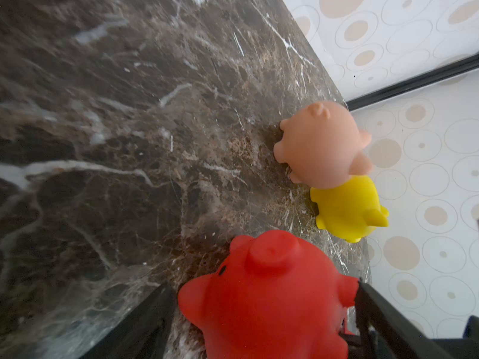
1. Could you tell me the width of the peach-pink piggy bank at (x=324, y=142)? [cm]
11.0 centimetres
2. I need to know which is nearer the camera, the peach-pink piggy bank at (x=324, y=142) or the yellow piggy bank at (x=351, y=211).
the peach-pink piggy bank
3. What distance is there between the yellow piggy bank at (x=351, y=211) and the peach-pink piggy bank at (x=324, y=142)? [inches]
5.2 inches
